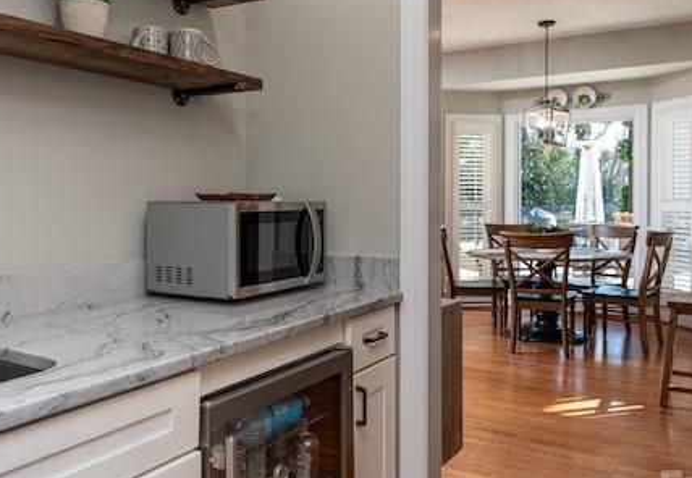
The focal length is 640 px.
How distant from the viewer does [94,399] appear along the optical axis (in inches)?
42.2

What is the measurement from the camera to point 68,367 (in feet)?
3.80

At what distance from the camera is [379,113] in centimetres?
221

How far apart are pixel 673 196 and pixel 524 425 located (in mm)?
3817

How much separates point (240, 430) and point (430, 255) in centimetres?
92

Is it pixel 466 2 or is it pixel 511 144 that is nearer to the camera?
pixel 466 2

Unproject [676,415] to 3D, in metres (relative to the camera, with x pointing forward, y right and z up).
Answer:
(3.69, 1.82, -0.97)

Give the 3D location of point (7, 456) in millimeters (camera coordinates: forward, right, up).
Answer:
(950, -510, -327)

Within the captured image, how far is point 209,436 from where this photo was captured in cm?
135

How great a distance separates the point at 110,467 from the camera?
44.4 inches

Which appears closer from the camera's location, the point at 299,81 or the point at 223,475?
the point at 223,475

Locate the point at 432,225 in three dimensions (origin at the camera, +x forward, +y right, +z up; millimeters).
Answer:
(2172, 290, 48)

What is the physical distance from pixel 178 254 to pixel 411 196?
789 millimetres

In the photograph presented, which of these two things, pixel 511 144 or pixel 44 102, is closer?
pixel 44 102

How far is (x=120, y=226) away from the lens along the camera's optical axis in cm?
200

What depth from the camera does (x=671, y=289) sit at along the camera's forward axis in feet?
20.6

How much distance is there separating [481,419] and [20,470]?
9.57ft

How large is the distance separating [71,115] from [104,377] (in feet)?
3.37

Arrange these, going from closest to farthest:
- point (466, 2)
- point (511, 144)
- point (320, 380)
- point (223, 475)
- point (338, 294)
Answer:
point (223, 475) → point (320, 380) → point (338, 294) → point (466, 2) → point (511, 144)

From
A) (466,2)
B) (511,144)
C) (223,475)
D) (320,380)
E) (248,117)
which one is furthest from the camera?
(511,144)

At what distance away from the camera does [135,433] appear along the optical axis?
118cm

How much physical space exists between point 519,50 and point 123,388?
5.99 meters

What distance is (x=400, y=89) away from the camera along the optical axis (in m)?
2.16
